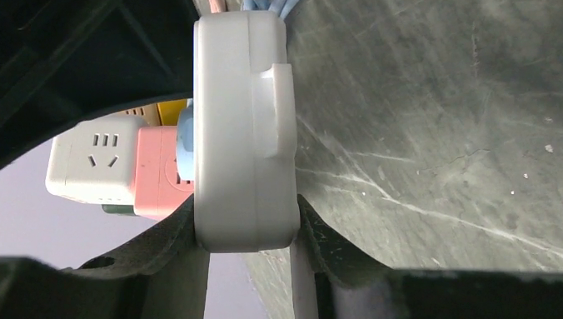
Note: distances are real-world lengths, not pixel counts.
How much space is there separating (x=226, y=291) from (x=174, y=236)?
1.995 feet

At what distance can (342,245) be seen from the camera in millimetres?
92

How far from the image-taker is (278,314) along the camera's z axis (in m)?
0.590

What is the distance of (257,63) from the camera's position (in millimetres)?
106

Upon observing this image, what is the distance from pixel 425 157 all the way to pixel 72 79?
0.165 meters

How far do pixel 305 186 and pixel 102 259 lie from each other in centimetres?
25.7

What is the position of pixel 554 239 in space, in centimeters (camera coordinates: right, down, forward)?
(10.9, 3.2, 14.6)

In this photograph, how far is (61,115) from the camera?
12.1cm

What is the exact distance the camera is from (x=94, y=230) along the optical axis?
59.4 cm

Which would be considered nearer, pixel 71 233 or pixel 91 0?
pixel 91 0

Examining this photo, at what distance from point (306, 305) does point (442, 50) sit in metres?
0.127

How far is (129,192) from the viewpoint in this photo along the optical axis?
8.82 inches

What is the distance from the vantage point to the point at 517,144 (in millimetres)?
145

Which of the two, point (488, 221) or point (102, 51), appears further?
point (488, 221)

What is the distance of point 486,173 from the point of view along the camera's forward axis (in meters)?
0.162

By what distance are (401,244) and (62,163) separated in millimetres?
223

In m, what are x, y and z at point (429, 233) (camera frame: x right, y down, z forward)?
(0.084, 0.042, 0.208)

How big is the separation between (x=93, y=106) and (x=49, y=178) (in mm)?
121

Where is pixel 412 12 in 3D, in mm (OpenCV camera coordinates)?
(60, -67, 165)

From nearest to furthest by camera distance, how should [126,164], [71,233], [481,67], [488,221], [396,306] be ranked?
[396,306] → [481,67] → [488,221] → [126,164] → [71,233]

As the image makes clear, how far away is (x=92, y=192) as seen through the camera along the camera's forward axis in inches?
8.75

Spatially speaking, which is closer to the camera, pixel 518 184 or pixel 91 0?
pixel 91 0

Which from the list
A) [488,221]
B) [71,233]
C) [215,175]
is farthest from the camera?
[71,233]
